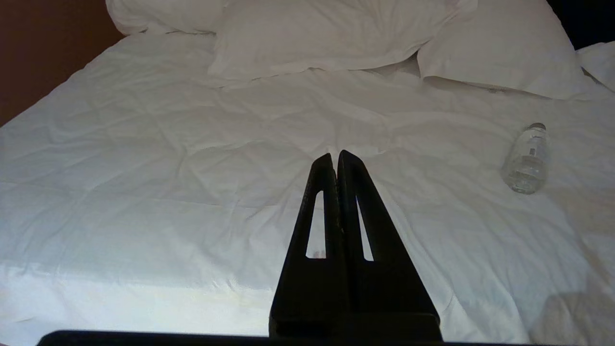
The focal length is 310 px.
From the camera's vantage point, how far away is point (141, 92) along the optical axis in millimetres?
871

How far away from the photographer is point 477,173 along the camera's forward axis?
619 millimetres

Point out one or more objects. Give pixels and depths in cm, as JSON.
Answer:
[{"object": "bare duvet", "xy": [168, 168], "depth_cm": 64.4}]

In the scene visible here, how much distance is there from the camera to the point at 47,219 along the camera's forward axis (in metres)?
0.564

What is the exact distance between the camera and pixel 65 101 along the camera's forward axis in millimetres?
845

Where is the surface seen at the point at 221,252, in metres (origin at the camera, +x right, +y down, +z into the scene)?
(-0.143, 0.122, 0.511)

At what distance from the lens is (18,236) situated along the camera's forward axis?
54.6cm

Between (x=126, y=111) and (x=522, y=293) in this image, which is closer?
(x=522, y=293)

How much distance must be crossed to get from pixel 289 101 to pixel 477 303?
0.615m

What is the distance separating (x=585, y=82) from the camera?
2.705 feet

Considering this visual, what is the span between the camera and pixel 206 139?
0.715 metres

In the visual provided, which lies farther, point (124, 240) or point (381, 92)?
point (381, 92)

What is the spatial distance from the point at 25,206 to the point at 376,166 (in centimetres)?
68.1

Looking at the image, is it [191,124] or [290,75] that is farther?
[290,75]

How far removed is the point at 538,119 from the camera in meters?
0.747

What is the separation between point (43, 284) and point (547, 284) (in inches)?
31.60

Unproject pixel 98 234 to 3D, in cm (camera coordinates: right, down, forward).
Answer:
(-36.9, 9.9, 54.2)

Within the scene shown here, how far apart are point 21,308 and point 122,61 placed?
779 mm
